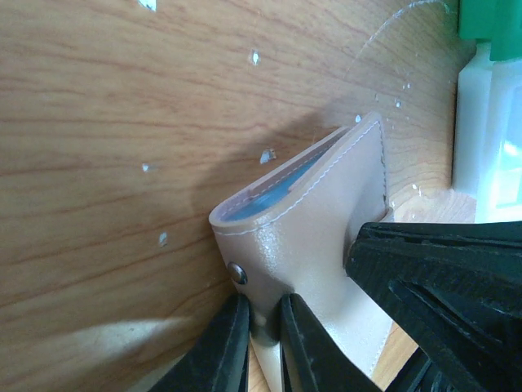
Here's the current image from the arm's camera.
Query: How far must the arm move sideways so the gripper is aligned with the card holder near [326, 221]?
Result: 0.019 m right
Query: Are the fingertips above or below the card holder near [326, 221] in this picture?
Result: Below
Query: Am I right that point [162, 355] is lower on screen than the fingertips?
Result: Yes
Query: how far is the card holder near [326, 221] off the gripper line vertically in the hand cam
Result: 0.025 m up
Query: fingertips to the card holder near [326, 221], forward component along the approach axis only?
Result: Approx. 0.012 m
